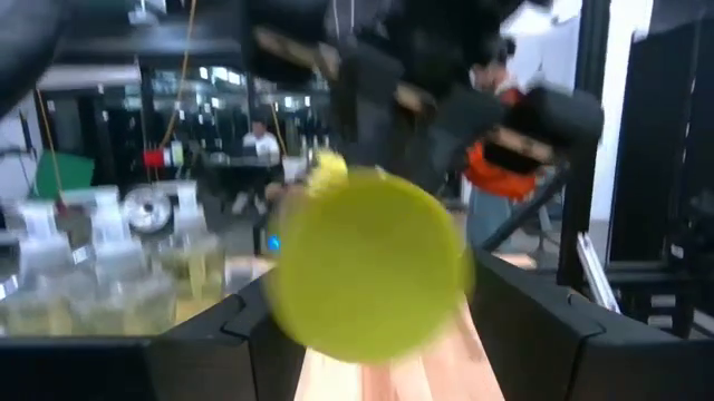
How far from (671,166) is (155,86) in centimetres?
507.1

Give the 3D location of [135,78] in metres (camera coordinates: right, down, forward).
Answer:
(-2.691, -1.513, 4.301)

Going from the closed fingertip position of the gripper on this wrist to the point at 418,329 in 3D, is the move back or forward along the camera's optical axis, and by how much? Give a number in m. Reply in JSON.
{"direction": "back", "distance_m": 0.038}

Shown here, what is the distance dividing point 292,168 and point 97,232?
1.986 m

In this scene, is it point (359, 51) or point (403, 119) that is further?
point (403, 119)

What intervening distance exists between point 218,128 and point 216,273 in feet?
14.712

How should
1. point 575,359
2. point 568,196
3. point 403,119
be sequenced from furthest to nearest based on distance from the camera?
1. point 568,196
2. point 403,119
3. point 575,359

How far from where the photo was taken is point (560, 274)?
2.288 ft

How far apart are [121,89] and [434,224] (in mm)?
5328

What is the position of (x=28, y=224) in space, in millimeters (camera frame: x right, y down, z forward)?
(-232, 14, 250)

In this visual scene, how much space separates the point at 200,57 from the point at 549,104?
4835 millimetres

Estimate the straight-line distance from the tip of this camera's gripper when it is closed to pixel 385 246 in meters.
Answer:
0.041

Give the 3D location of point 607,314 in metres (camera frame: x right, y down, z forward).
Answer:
(0.045, 0.020, 0.065)

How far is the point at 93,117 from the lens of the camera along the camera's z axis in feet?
14.372

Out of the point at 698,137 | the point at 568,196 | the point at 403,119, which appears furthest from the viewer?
the point at 698,137

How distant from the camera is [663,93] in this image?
242.4 cm

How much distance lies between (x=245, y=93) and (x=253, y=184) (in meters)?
1.114

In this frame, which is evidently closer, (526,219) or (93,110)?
(526,219)

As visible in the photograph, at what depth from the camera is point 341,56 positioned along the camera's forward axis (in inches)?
7.70

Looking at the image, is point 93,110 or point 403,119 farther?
point 93,110

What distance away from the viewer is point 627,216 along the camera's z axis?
2.724m

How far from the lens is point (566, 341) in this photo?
0.062 metres

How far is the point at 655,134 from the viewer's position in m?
2.489

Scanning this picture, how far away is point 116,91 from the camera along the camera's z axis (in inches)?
170.34

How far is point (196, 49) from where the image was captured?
4248mm

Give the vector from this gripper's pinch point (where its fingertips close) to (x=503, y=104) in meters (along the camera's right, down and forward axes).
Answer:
(0.074, -0.078, 0.101)

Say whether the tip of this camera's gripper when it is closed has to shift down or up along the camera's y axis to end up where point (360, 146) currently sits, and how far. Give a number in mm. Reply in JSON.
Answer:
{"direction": "up", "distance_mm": 49}
